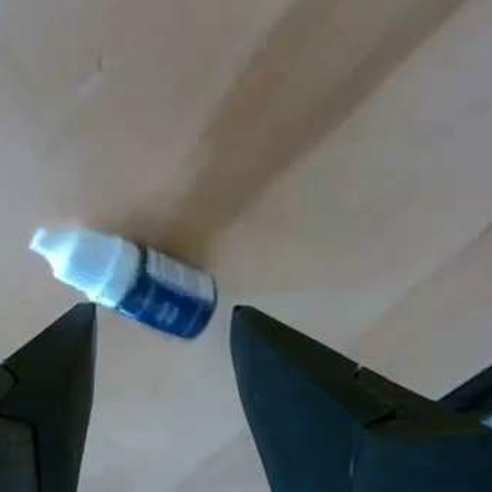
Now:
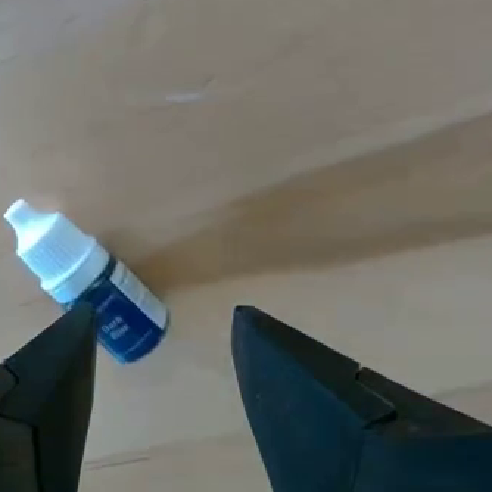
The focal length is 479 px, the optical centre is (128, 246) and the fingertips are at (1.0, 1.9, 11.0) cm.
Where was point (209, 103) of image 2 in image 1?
[114, 76]
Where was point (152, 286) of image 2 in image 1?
[188, 258]
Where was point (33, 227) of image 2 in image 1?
[60, 251]
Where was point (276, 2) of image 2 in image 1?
out of view
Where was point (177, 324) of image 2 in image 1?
[225, 286]
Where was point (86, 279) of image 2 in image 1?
[123, 281]
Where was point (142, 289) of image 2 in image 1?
[179, 269]
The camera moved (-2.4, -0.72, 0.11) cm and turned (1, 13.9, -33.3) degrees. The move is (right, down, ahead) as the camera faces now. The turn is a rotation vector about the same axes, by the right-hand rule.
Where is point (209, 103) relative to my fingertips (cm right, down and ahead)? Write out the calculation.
Match in image 1: (114, 76)
Lens distortion: small
With the camera's turn undone = (114, 76) rotated by (-1, -13.9, 33.3) degrees = (98, 70)
Shift in x = 98 - 209 = -111 px
Pixels from centre = 98 - 128 = -30 px
Depth = (focal length * move right - pixels from centre * move ahead) / shift = (479 * (-2.4) - (-30) * 0.11) / (-111) = (-1149.6 - (-3.3)) / (-111) = -1146.3 / (-111) = 10.3 cm
Right of the camera = (x - centre x) * depth / focal length = (209 - 128) * 10.3 / 479 = 1.7 cm
Down from the camera = (y - centre y) * depth / focal length = (103 - 246) * 10.3 / 479 = -3.1 cm
From the fingertips = (right, down, depth) - fingertips = (1.7, -3.1, 10.3) - (1.0, 1.9, 11.0) = (0.7, -5.0, -0.7) cm
Between the fingers? no
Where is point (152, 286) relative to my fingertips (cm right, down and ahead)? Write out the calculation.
Match in image 1: (188, 258)
Lens distortion: small
With the camera's turn undone = (188, 258) rotated by (-1, -13.9, 33.3) degrees = (59, 264)
Shift in x = 59 - 152 = -93 px
Pixels from centre = 59 - 128 = -69 px
Depth = (focal length * move right - pixels from centre * move ahead) / shift = (479 * (-2.4) - (-69) * 0.11) / (-93) = (-1149.6 - (-7.59)) / (-93) = -1142.01 / (-93) = 12.3 cm
Right of the camera = (x - centre x) * depth / focal length = (152 - 128) * 12.3 / 479 = 0.6 cm
Down from the camera = (y - centre y) * depth / focal length = (286 - 246) * 12.3 / 479 = 1.0 cm
From the fingertips = (right, down, depth) - fingertips = (0.6, 1.0, 12.3) - (1.0, 1.9, 11.0) = (-0.4, -0.9, 1.3) cm
Between the fingers? no
